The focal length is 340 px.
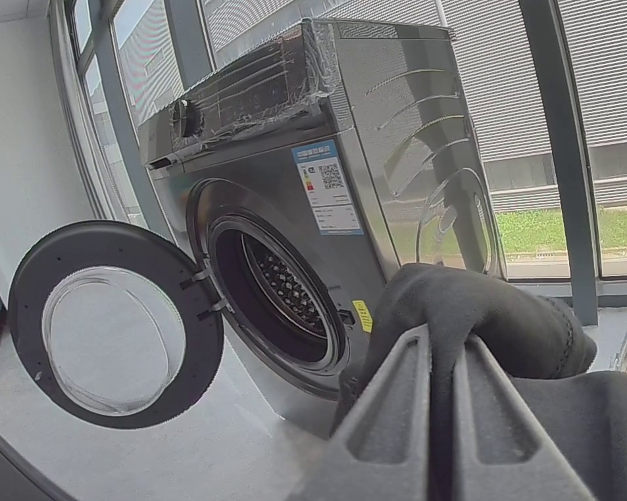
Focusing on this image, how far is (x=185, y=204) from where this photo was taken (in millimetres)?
684

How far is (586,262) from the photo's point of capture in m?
0.674

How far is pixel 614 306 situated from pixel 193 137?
110.3 centimetres

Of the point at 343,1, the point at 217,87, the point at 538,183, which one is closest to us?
the point at 217,87

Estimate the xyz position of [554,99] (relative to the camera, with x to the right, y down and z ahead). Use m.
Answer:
(0.490, -0.297, 0.537)

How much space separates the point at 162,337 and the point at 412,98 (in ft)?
2.113

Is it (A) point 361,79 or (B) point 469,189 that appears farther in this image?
(B) point 469,189

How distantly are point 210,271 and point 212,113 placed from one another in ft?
1.266

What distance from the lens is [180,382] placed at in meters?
0.776

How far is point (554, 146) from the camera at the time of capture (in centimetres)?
59.3

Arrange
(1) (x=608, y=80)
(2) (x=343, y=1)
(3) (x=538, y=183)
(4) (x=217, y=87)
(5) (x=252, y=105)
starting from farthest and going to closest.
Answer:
(2) (x=343, y=1), (3) (x=538, y=183), (1) (x=608, y=80), (4) (x=217, y=87), (5) (x=252, y=105)

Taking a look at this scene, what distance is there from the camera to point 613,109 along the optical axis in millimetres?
545

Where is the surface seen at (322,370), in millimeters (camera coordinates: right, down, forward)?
(8, 217, 643)

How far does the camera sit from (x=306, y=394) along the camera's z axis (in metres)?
0.752

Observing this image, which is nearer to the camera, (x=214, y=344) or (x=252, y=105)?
(x=252, y=105)

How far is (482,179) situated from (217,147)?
478 millimetres

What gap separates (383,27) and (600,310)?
0.958 metres

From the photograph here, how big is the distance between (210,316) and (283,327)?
155mm

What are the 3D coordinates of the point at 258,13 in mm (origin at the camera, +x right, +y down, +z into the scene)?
(-280, -902, 1184)

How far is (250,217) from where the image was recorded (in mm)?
542

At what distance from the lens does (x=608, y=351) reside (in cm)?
66.6

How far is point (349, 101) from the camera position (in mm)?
339

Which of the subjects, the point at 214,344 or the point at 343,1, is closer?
the point at 214,344
